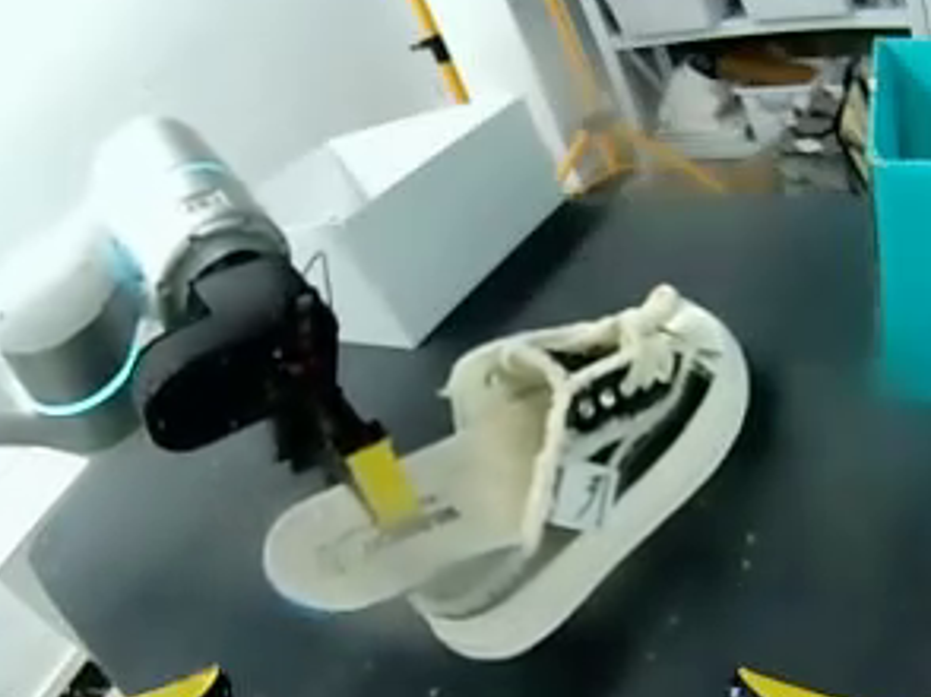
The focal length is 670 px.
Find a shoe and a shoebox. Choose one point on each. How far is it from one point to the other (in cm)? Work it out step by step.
Shoe: pixel (590, 426), depth ≈ 32.5 cm
Shoebox: pixel (400, 213), depth ≈ 57.3 cm
Gap across the image ≈ 23.8 cm
Depth gap = 57.3 − 32.5 = 24.8 cm
Straight-line distance = √(gap across the image² + depth gap²) = √(23.8² + 24.8²) = 34.4 cm
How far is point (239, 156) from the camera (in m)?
1.613
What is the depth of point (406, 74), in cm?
188.7
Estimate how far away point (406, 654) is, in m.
0.365
